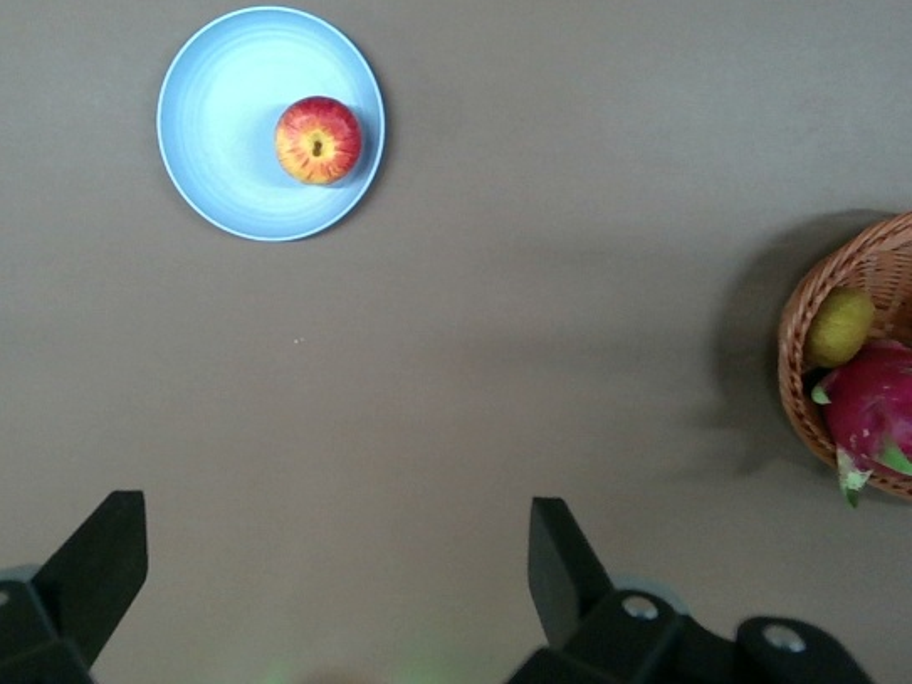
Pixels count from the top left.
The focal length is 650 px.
Does the blue plate stretch wider than 0.29 m? (yes/no)
Answer:
no
Give me the width of the apple, please. Measure in m.
Answer:
0.069 m
Give the depth of the blue plate relative to the camera. Measure in m.
Answer:
0.570 m
Tell me the distance from the viewpoint to the wicker basket. Measure in m.
Answer:
0.568 m
